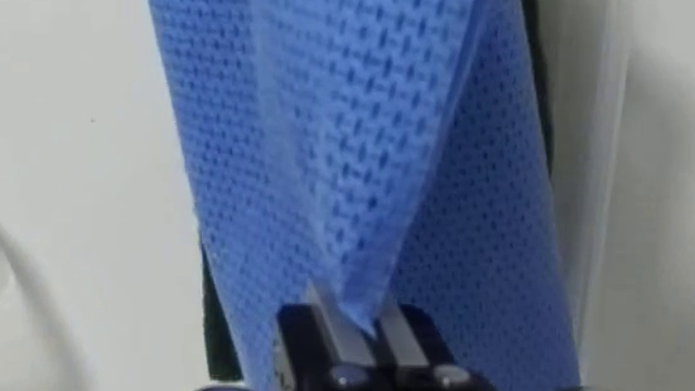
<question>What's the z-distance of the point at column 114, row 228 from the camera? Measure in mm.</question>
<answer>Approx. 406 millimetres</answer>
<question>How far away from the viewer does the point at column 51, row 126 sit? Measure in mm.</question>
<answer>Approx. 390 millimetres</answer>
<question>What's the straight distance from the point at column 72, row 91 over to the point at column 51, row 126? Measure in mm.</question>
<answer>Approx. 22 millimetres</answer>
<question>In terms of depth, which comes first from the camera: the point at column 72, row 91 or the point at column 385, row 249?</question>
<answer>The point at column 385, row 249</answer>
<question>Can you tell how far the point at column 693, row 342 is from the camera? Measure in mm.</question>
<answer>Approx. 361 millimetres</answer>
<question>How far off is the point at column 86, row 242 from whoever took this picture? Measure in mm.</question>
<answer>Approx. 414 millimetres</answer>
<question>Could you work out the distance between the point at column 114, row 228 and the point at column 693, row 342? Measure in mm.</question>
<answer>Approx. 237 millimetres</answer>
